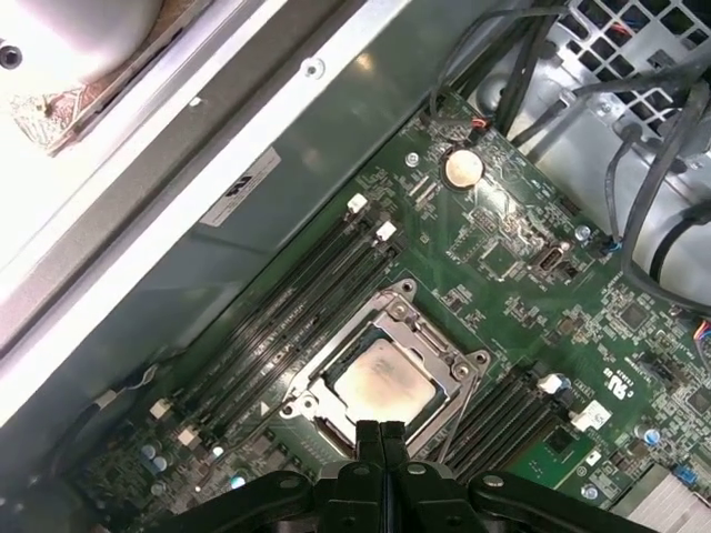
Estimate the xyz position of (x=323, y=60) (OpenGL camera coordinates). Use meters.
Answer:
(-0.006, 0.045, -0.093)

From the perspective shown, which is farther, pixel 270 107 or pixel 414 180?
pixel 414 180

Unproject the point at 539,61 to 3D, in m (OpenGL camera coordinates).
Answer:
(0.110, 0.123, -0.257)

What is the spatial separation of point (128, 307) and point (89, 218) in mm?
48

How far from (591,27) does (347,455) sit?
0.254m

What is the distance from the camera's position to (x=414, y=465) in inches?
4.62

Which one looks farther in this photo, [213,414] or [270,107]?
[213,414]

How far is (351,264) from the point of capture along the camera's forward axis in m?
0.237

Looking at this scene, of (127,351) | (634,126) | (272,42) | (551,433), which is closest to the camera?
(272,42)

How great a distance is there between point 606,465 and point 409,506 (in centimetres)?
19.3

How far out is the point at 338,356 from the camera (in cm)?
23.6

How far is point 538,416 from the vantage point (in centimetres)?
23.3

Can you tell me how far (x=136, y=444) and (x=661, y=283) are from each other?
31.0 cm

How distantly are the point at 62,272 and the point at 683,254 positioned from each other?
0.975ft

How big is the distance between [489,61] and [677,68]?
92 mm

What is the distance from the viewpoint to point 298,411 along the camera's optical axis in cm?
23.9

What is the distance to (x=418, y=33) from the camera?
144 mm

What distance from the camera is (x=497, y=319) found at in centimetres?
23.9

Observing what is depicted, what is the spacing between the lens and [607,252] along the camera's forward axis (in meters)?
0.233

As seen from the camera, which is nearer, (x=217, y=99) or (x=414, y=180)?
(x=217, y=99)

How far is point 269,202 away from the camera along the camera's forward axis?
0.164 m

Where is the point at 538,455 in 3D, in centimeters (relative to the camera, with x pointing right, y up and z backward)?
(9.5, -9.4, -22.3)

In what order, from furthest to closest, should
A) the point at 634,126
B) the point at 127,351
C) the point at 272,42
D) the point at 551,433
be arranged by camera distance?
the point at 634,126, the point at 551,433, the point at 127,351, the point at 272,42
